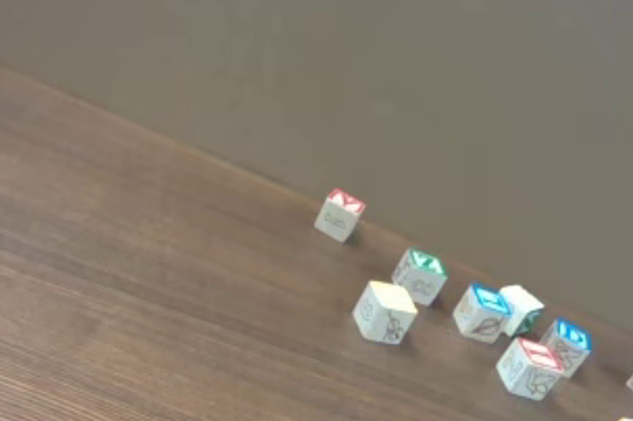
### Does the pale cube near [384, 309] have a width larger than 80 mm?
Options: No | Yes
No

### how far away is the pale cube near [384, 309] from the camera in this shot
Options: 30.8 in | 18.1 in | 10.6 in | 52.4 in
18.1 in

